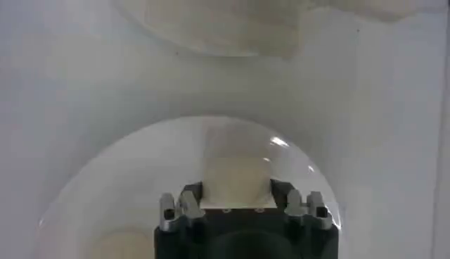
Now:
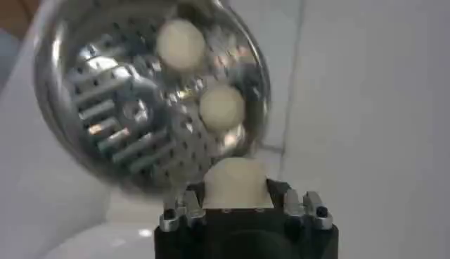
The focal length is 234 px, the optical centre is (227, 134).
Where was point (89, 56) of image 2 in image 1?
out of view
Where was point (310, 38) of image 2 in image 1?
out of view
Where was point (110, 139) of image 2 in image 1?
out of view
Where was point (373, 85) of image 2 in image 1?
out of view
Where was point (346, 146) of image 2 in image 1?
out of view
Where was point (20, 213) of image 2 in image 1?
[25, 112]
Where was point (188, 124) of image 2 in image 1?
out of view
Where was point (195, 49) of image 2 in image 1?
out of view
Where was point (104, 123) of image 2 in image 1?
out of view
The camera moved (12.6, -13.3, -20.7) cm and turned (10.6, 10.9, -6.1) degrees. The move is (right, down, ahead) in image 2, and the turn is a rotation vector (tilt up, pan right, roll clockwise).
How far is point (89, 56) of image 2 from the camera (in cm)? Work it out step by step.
In image 1: out of view, so can't triangulate
Estimated depth ≈ 32.2 cm
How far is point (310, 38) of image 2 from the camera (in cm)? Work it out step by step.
In image 1: out of view, so can't triangulate
Estimated depth ≈ 65.1 cm
